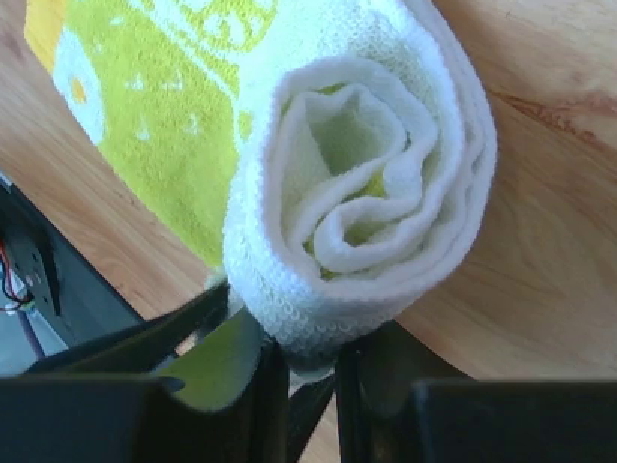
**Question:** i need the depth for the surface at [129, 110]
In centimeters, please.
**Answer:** Estimated at 17.4 cm.

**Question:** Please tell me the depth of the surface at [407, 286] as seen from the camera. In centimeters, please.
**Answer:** Estimated at 9.2 cm.

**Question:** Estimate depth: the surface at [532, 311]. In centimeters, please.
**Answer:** Depth: 12.6 cm.

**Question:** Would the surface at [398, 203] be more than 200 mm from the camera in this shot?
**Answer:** no

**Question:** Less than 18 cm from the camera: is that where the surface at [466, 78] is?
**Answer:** yes

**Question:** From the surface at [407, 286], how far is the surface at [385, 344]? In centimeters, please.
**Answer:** About 1.0 cm.

